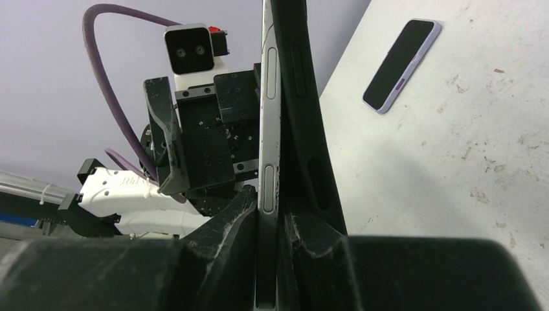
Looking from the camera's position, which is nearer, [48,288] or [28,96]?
[48,288]

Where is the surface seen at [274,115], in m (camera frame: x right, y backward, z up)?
(0.001, -0.104, 0.015)

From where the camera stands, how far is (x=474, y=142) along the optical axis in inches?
11.92

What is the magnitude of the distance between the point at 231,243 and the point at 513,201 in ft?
0.962

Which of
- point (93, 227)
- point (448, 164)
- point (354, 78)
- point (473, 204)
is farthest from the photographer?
point (354, 78)

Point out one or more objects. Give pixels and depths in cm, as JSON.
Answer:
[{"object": "phone", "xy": [268, 129], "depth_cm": 10.4}]

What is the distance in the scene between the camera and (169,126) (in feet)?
0.649

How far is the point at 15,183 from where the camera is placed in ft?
2.261

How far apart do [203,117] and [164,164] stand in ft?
0.189

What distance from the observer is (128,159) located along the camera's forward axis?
73.4 cm

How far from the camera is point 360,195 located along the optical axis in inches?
17.63

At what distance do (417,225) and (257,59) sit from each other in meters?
0.514

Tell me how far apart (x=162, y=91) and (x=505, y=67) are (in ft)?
1.152

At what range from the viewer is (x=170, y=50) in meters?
0.262

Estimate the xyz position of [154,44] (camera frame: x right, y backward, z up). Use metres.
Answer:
(-0.265, -0.626, 0.248)

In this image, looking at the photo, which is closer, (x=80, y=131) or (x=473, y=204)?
(x=473, y=204)

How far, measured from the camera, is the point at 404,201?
364mm

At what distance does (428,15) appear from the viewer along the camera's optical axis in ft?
1.432
